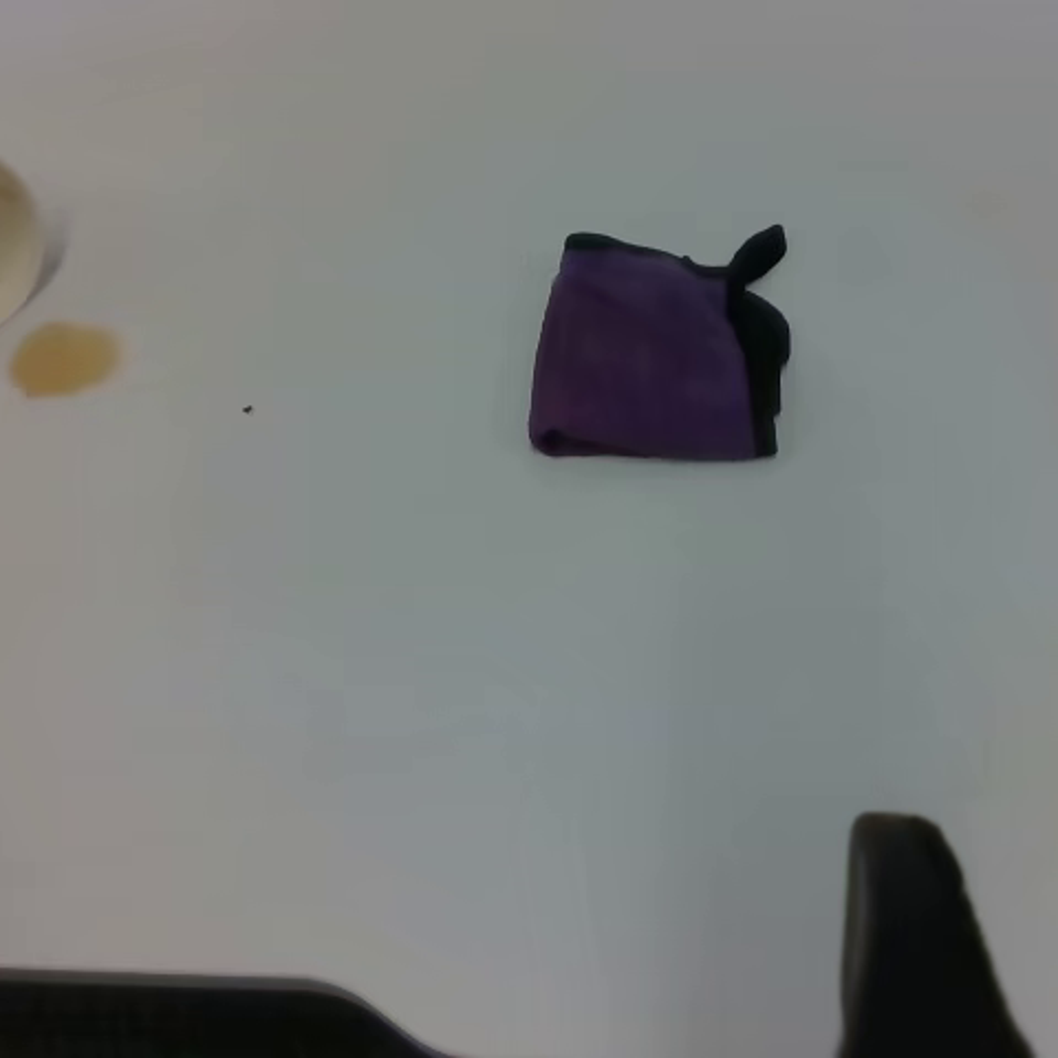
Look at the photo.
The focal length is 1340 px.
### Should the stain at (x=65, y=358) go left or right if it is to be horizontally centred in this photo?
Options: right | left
right

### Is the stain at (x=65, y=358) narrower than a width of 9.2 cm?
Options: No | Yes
Yes

